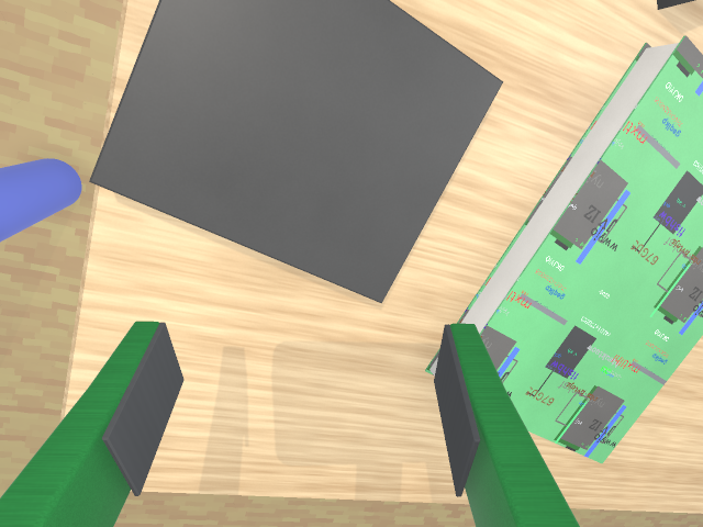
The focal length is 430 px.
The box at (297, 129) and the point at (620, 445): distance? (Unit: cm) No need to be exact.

30 cm.

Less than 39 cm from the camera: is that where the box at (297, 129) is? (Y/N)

Y.

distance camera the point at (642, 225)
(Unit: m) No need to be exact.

0.22 m.

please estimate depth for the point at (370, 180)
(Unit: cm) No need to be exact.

17 cm.

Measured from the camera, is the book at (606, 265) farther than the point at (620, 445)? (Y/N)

N.

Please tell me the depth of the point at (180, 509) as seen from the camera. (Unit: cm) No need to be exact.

108 cm.

